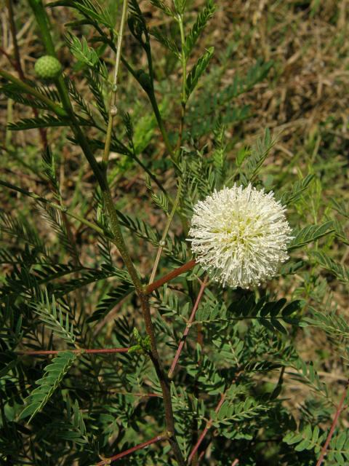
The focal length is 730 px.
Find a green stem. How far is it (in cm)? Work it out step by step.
Position in the image: (116, 229)
Opposite edges: (36, 0), (182, 462)
Apparent size = sqrt((182 - 36)^2 + (462 - 0)^2) = 485 px
Physical size ≈ 11.0 cm
Depth = focal length * physical size / apparent size = 730 * 11.0 / 485 = 16.6 cm
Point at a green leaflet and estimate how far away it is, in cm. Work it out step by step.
Position in the image: (48, 384)
Opposite edges: (21, 419), (70, 352)
Apparent size = sqrt((70 - 21)^2 + (419 - 352)^2) = 83 px
Physical size ≈ 1.9 cm
Depth = focal length * physical size / apparent size = 730 * 1.9 / 83 = 16.7 cm
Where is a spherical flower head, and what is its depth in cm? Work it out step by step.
Position in the image: (240, 236)
Opposite edges: (214, 192), (266, 279)
Apparent size = sqrt((266 - 214)^2 + (279 - 192)^2) = 101 px
Physical size ≈ 2.5 cm
Depth = focal length * physical size / apparent size = 730 * 2.5 / 101 = 18.1 cm
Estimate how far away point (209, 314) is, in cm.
19.5
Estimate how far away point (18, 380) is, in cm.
20.4
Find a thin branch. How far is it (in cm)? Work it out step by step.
Position in the image: (73, 351)
Opposite edges: (17, 354), (129, 349)
Apparent size = sqrt((129 - 17)^2 + (354 - 349)^2) = 112 px
Physical size ≈ 2.8 cm
Depth = focal length * physical size / apparent size = 730 * 2.8 / 112 = 18.2 cm
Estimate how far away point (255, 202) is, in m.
0.183
